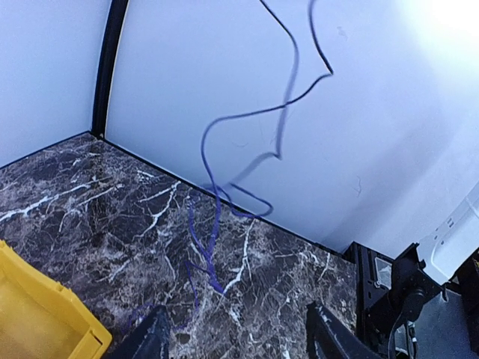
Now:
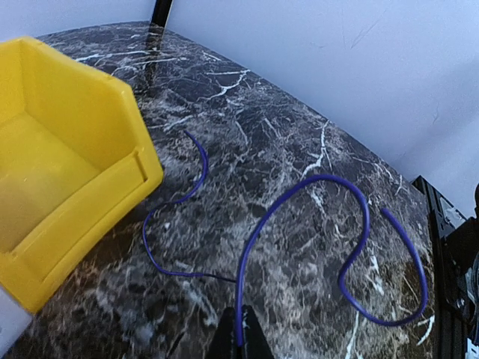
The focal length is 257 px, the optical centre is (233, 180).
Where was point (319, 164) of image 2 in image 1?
[239, 279]
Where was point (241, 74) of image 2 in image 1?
[171, 190]
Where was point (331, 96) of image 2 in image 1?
[258, 189]
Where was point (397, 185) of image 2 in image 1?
[322, 267]
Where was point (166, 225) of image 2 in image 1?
out of view
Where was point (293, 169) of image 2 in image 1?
[213, 292]
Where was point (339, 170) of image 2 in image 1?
[258, 278]
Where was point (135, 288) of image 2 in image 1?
out of view
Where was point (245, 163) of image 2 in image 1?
[173, 298]
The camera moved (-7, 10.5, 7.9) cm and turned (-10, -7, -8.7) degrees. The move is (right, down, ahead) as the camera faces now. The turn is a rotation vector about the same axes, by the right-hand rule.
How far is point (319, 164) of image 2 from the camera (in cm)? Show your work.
Match in image 1: (239, 279)
Lens distortion: too large to triangulate
Depth by eye ≈ 30.5 cm
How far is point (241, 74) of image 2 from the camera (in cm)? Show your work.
Match in image 1: (171, 190)
Lens distortion: too large to triangulate
Depth by eye ≈ 42.2 cm
